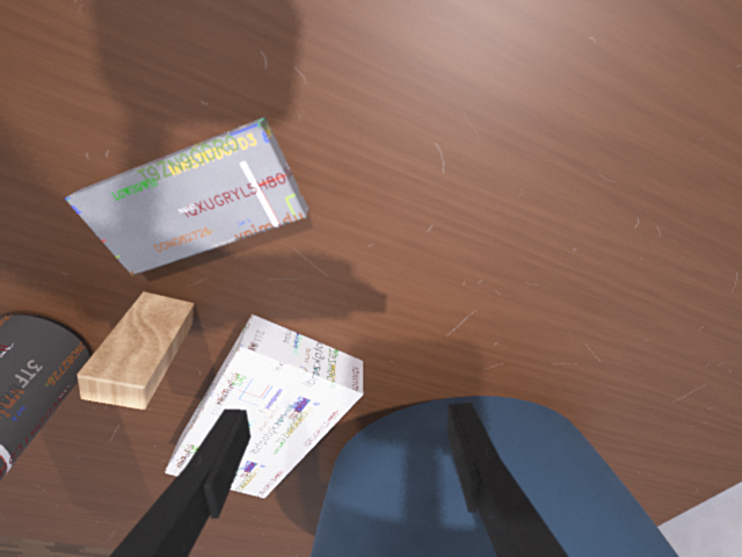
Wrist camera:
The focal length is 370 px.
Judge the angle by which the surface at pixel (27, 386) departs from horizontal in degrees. 90
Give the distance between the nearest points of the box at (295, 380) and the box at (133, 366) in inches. 1.0
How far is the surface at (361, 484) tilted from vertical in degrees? 11
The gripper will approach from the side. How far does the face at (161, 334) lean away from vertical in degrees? 0
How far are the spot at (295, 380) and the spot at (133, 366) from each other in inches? 3.0
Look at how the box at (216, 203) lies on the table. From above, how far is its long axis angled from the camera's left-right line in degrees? 19
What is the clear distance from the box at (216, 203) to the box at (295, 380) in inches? 1.9
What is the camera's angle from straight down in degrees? 35
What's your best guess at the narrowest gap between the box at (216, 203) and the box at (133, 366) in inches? 0.7
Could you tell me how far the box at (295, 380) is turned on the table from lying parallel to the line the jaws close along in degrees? 56
